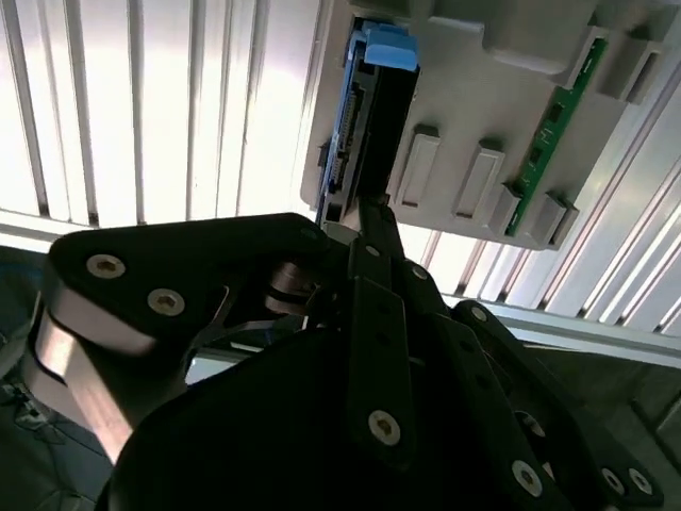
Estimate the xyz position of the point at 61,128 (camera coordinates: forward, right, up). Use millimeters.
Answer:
(308, -206, 92)

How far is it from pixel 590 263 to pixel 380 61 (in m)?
0.311

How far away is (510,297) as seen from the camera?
37.7 cm

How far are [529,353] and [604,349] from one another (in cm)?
36.8

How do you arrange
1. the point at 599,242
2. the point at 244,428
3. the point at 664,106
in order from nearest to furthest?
the point at 244,428 < the point at 664,106 < the point at 599,242

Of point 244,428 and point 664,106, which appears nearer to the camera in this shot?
point 244,428

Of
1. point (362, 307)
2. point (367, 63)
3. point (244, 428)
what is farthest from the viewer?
point (367, 63)

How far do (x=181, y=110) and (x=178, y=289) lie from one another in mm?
260

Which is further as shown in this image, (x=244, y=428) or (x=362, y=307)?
(x=362, y=307)

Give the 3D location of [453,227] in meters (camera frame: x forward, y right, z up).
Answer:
(0.332, 0.090, 0.021)

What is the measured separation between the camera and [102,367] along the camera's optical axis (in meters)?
0.071

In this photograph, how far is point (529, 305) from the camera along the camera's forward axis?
1.250ft

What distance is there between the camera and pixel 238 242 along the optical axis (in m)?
0.098

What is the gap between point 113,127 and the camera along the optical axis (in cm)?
30.6

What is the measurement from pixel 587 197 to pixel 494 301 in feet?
0.382

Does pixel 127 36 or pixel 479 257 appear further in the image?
pixel 479 257

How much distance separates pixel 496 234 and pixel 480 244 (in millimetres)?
38

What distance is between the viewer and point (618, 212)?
33.0cm

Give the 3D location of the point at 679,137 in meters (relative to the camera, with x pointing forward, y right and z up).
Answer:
(0.299, 0.244, 0.083)

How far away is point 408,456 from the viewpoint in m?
0.063

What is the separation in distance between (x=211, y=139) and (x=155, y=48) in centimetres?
6.8

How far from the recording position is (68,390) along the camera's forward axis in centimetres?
8.1

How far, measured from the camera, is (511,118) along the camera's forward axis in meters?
0.288
